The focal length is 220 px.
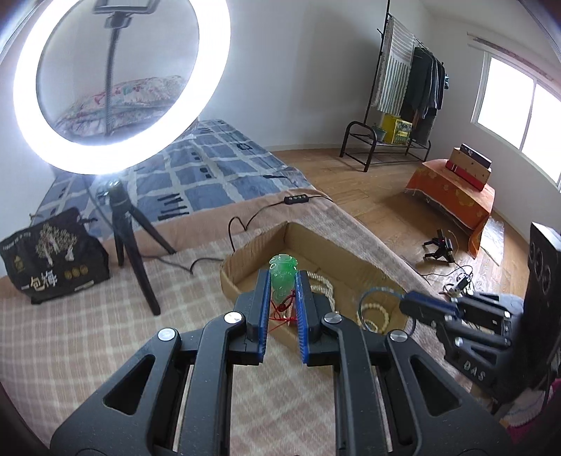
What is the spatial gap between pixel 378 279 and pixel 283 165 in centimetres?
57.3

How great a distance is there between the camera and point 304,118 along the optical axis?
1.73 meters

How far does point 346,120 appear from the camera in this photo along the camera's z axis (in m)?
1.97

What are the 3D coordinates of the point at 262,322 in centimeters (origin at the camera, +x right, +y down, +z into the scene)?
(-0.7, 3.9, 7.8)

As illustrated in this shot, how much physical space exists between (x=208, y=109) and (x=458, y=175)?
2.01 meters

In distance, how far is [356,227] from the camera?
49.5cm

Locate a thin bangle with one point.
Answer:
(380,298)

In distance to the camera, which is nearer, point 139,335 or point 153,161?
point 139,335

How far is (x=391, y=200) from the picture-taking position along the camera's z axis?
1.39 meters

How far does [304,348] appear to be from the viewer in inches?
2.80

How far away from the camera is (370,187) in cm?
148.9

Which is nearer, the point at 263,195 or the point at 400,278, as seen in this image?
the point at 400,278

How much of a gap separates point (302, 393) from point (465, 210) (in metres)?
1.58

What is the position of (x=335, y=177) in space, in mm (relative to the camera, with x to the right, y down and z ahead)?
(398, -325, 1528)

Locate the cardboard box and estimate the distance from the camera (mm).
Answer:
(354, 261), 342 mm

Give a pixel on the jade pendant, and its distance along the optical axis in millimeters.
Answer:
(282, 277), 118 millimeters

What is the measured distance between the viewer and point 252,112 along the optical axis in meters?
1.46

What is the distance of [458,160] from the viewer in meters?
1.28

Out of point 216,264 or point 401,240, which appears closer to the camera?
point 216,264

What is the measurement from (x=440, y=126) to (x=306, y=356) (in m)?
3.17
